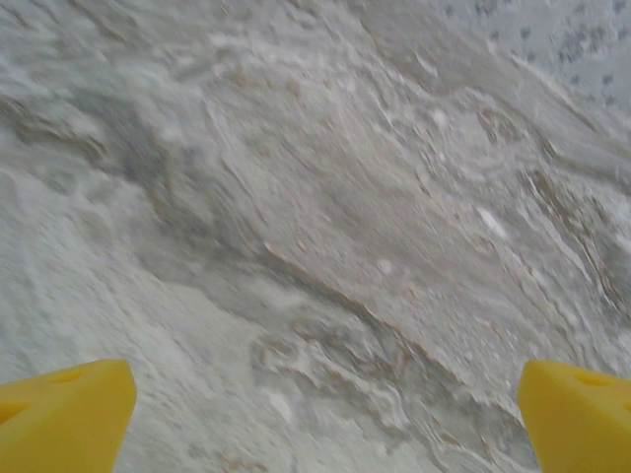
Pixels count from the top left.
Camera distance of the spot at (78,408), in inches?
2.9 in

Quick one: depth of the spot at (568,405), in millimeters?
76 mm

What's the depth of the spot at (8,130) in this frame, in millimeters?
237 mm

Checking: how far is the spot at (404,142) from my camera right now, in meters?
0.334 m

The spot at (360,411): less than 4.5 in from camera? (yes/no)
no

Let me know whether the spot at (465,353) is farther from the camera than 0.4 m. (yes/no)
no

